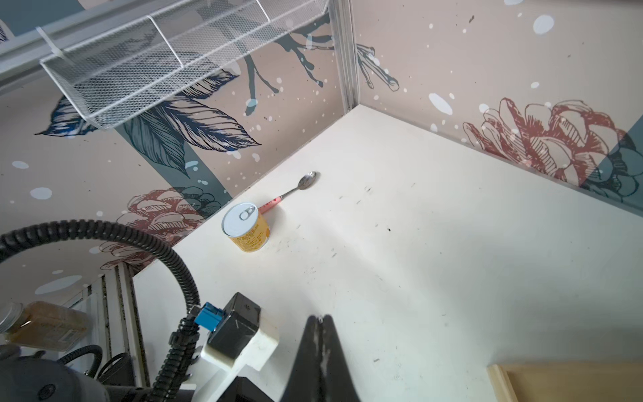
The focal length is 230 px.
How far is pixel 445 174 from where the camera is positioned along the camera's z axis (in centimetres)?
45.9

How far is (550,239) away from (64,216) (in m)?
0.835

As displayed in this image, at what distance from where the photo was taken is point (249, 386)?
0.209 metres

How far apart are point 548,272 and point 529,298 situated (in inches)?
1.92

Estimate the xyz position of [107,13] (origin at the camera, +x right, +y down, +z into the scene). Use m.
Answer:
(-0.288, -0.234, 0.305)

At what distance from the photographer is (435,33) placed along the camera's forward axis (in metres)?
0.446

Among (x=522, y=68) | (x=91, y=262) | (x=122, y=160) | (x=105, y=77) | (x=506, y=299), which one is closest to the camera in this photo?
(x=506, y=299)

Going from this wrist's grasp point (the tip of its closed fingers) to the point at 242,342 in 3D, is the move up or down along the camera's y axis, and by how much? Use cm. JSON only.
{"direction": "down", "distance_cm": 5.0}

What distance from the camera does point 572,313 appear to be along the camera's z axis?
0.289 m

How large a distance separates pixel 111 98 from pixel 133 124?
8.4 cm

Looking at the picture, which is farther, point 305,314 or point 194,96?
point 194,96

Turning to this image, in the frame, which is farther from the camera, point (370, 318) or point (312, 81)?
point (312, 81)

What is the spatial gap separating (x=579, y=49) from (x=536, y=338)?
1.236ft

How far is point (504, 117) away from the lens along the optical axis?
43.7 centimetres

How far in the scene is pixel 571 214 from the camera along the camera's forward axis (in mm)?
359

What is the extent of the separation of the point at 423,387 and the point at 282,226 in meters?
0.328

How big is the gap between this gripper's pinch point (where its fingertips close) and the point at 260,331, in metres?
0.099

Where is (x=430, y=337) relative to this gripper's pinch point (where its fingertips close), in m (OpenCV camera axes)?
(0.151, 0.126, 0.213)

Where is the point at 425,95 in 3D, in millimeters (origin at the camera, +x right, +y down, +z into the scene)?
(252, -228, 538)

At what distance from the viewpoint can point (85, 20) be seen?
297 millimetres

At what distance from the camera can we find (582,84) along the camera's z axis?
33.7 cm

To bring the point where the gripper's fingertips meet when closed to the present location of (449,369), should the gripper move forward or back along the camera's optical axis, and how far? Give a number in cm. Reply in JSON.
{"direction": "forward", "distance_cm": 19.0}

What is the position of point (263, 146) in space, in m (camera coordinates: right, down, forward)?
(-0.155, -0.133, 0.617)

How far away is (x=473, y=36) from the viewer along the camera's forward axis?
15.87 inches

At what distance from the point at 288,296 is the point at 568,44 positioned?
0.554 meters

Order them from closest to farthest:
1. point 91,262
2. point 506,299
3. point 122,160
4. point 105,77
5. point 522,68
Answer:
point 506,299 < point 105,77 < point 522,68 < point 122,160 < point 91,262

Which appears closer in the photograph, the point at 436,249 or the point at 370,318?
the point at 370,318
